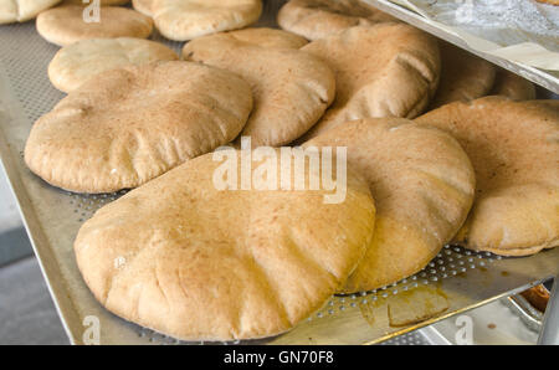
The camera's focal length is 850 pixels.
From one end to the other, the golden brown crust seen at (221, 253) is roughly 170 millimetres.
In camera coordinates, the golden brown crust seen at (221, 253) has a depth of 489 millimetres.
